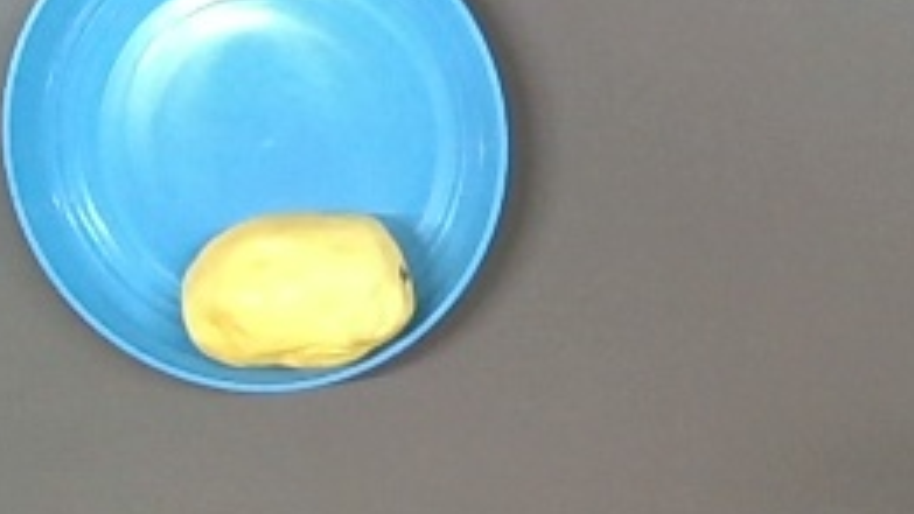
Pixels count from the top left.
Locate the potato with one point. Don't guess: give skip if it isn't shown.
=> 302,295
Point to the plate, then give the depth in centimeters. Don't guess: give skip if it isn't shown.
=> 211,64, 55 cm
